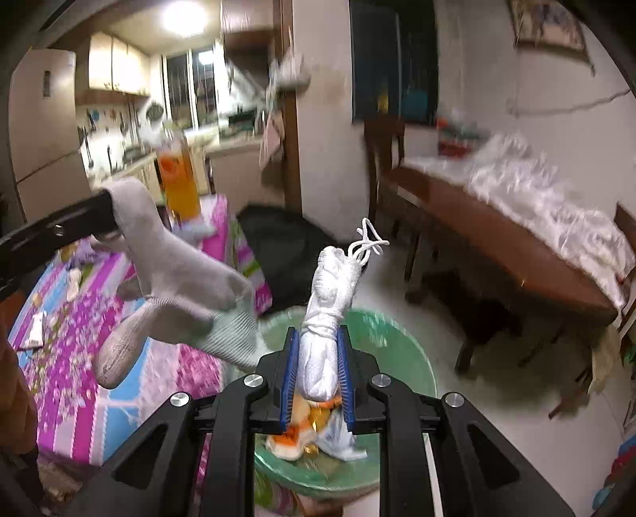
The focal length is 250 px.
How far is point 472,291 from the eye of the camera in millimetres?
1043

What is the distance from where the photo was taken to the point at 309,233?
1.55 meters

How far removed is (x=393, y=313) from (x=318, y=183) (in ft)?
3.08

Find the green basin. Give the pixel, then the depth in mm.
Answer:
(402, 358), 303 mm

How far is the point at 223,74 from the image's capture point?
2.40 m

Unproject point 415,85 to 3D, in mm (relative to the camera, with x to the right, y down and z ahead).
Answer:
(751, -1426, 1356)

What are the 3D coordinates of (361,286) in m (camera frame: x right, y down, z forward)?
(0.271, 0.093, 1.490)

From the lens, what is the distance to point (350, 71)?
44.42 inches

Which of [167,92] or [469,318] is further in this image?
[167,92]

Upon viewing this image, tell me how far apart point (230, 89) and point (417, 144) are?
2699mm

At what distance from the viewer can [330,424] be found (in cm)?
31.6

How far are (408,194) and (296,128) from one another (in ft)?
3.10

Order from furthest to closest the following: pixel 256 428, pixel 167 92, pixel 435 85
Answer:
pixel 167 92 > pixel 435 85 > pixel 256 428

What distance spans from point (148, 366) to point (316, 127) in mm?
1464

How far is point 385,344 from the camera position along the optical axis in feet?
1.07

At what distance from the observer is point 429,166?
3.041ft

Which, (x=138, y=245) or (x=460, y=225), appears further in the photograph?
(x=460, y=225)

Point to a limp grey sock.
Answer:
[179, 294]

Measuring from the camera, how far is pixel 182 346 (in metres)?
0.30
